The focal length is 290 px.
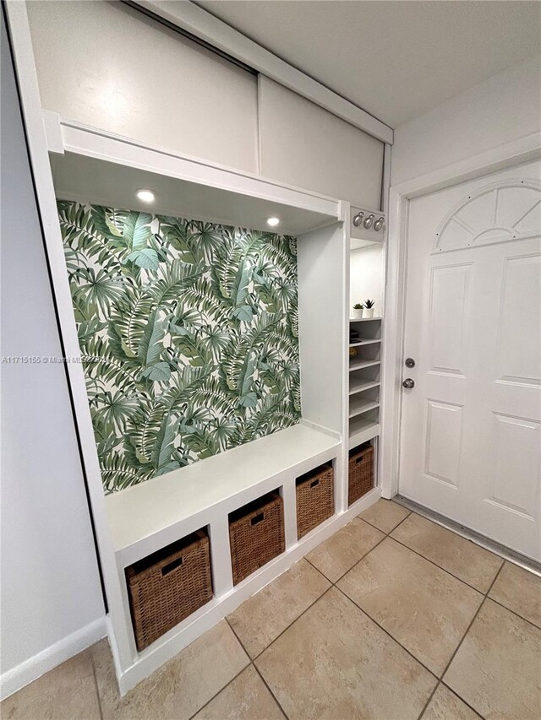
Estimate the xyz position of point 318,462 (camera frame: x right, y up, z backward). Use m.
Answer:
(0.27, -0.59, -1.68)

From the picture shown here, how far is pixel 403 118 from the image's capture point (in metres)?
1.67

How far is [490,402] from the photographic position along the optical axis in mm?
1647

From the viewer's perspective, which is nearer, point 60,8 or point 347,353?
point 60,8

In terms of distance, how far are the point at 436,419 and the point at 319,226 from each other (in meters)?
1.43

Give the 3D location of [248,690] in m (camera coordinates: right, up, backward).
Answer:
(-0.08, -1.24, -1.09)

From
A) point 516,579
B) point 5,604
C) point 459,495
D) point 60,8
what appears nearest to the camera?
point 60,8

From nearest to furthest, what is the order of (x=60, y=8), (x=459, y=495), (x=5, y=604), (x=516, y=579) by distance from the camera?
1. (x=60, y=8)
2. (x=5, y=604)
3. (x=516, y=579)
4. (x=459, y=495)

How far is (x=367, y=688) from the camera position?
1089 millimetres

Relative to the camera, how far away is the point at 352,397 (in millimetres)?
2223

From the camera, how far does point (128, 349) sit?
1.38 meters

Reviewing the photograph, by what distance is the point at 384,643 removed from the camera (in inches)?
48.4

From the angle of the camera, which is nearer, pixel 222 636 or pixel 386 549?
pixel 222 636

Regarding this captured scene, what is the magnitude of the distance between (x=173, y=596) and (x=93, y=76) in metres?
1.94

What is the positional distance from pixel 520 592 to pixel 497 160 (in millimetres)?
2111

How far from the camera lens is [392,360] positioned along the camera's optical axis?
1963 millimetres

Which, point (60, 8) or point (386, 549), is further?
point (386, 549)

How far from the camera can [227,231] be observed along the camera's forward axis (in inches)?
63.6

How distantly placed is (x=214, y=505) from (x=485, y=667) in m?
1.23

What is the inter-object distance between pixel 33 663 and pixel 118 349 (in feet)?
4.28

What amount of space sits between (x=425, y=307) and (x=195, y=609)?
2.02 metres

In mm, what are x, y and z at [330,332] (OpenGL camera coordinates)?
(364, 165, -1779)

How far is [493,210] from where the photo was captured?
154 centimetres
